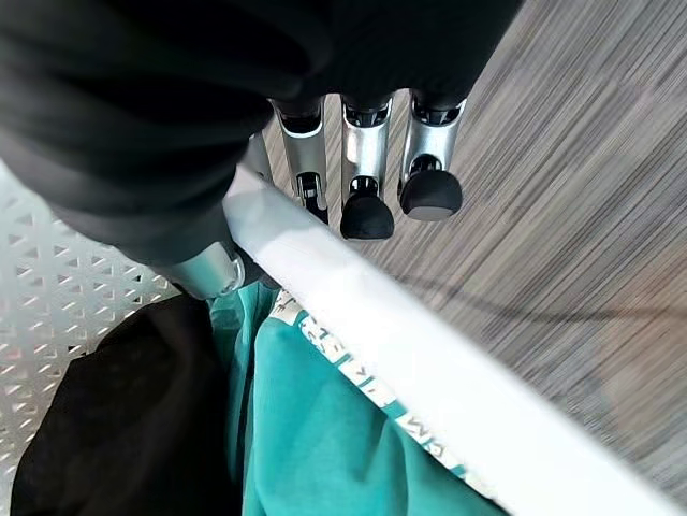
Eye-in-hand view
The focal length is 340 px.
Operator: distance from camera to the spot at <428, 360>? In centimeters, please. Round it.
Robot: 8 centimeters
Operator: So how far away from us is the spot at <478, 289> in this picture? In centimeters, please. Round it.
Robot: 58 centimeters
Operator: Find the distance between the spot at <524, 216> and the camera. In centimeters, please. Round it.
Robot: 51 centimeters
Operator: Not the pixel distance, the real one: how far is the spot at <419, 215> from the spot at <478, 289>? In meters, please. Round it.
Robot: 0.50 meters
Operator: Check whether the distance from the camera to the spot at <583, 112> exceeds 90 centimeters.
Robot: no
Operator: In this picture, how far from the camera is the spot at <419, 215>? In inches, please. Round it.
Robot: 5 inches
